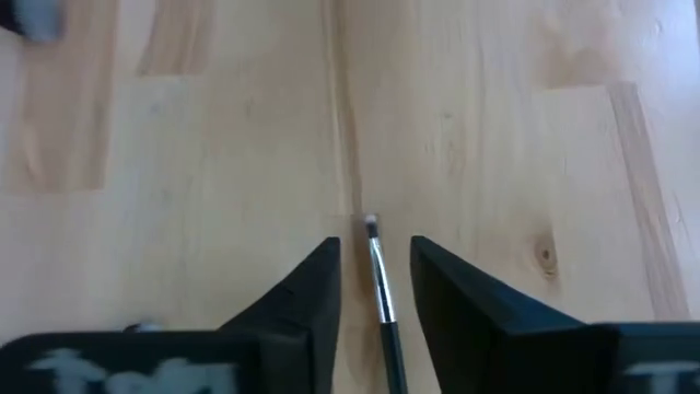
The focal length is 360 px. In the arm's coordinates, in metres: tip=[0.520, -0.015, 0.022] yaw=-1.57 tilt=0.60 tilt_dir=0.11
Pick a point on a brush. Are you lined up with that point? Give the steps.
Brush: pixel (387, 317)
Spot straight below the gripper: (381, 258)
Offset right in the picture ≈ 0.002 m
Offset up in the picture ≈ -0.021 m
Picture right, in the arm's axes = (cos(yaw), sin(yaw)) = (cos(-1.57), sin(-1.57)) = (0.001, -1.000)
Picture up, in the arm's axes = (-sin(yaw), cos(yaw)) = (1.000, 0.001)
Move = offset right * picture right + offset up * picture up = 0.002 * (0.001, -1.000) + (-0.021) * (1.000, 0.001) = (-0.021, -0.002) m
New position = tip + move = (0.520, -0.015) + (-0.021, -0.002) = (0.499, -0.017) m
Distance to move = sqrt((-0.021)^2 + (-0.002)^2) = 0.021 m
Lined up (within 0.02 m)? 0.021 >= 0.02, so no
